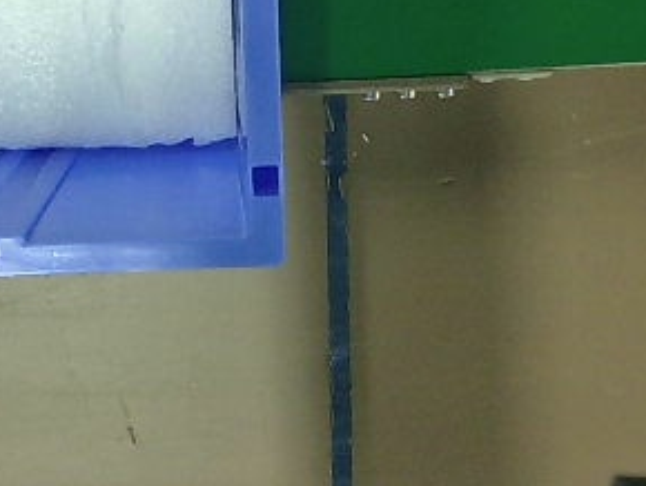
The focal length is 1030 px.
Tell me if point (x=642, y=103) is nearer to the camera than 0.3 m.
no

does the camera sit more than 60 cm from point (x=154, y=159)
no

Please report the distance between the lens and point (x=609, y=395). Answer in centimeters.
52.6

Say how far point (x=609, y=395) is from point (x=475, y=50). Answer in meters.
0.211

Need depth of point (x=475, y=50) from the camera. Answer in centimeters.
39.5

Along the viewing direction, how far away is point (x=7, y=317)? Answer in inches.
19.0

